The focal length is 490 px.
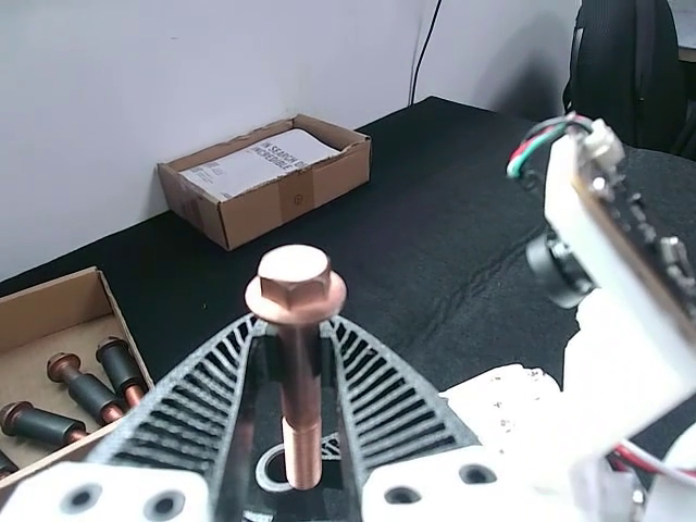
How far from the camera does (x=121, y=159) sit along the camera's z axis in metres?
0.597

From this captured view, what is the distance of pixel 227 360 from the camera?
0.345ft

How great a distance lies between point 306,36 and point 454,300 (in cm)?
46.8

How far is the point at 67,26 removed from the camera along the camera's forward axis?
50.5cm

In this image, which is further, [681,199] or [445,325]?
[681,199]

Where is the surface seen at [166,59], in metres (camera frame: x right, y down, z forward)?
(-0.205, -0.230, 0.590)

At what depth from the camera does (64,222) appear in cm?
57.6

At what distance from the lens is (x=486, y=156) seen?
78.4 cm

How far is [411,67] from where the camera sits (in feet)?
3.000

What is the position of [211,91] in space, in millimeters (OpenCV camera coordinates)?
(-167, -210, 647)

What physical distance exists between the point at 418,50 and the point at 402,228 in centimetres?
48.6

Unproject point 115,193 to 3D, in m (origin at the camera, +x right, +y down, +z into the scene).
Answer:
(-0.274, -0.073, 0.607)

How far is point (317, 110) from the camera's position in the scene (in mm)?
787

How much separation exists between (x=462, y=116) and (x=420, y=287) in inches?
22.97

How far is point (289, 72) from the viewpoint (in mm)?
723

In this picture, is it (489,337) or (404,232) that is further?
(404,232)

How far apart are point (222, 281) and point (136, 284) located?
90 mm

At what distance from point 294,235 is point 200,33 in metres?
0.279

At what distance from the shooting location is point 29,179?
1.761 ft

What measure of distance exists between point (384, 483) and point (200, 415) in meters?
0.037

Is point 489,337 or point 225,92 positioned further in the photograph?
point 225,92
